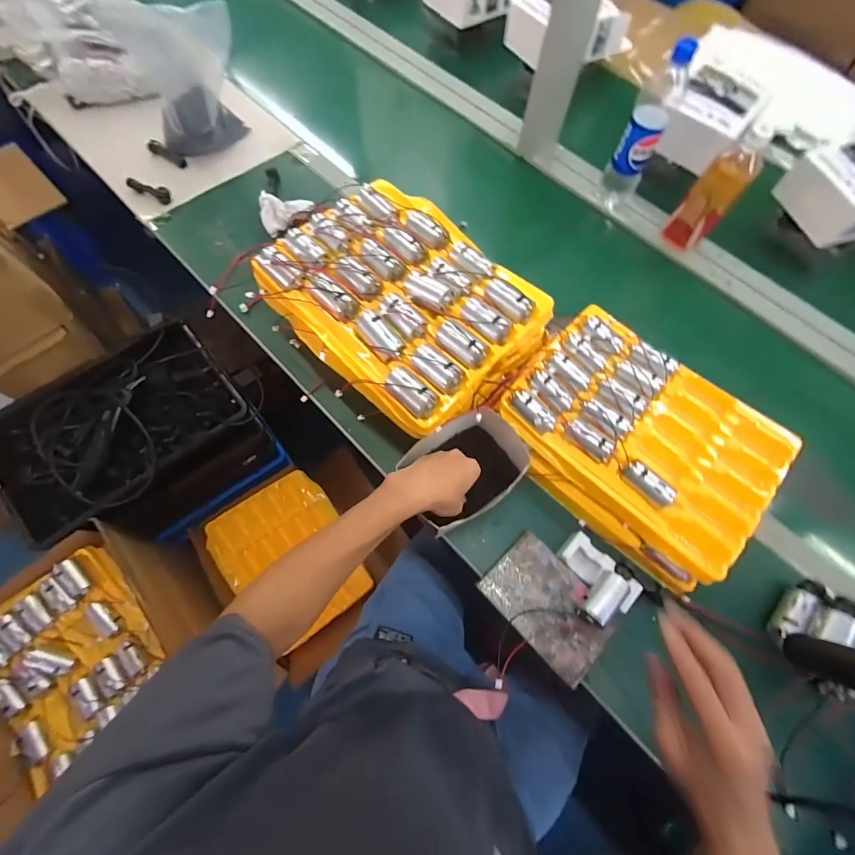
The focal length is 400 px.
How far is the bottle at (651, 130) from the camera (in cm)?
65.7
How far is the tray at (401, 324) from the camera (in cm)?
53.0
